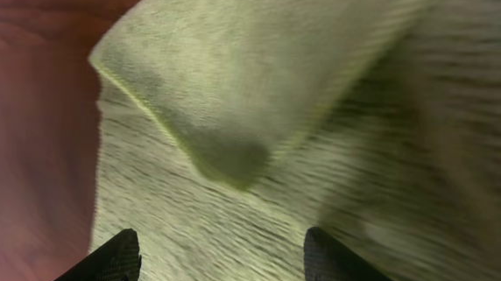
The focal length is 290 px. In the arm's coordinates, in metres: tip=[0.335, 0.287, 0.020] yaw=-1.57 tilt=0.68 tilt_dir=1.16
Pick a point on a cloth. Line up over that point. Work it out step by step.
Cloth: pixel (387, 178)
Spot straight below the gripper: (260, 220)
Error right in the image ≈ 0.043 m
Error up in the image ≈ 0.026 m
Image right, in the arm's axes = (cos(yaw), sin(yaw)) = (cos(-1.57), sin(-1.57)) = (0.001, -1.000)
Image up, in the arm's axes = (-sin(yaw), cos(yaw)) = (1.000, 0.001)
Move = error right × image right + error up × image up = 0.043 × (0.001, -1.000) + 0.026 × (1.000, 0.001) = (0.026, -0.043) m
Target = tip + move = (0.335, 0.287) + (0.026, -0.043) = (0.361, 0.244) m
Length of the move = √(0.026² + (-0.043)²) = 0.050 m
Lined up already (within 0.02 m)? 0.050 ≥ 0.02, so no
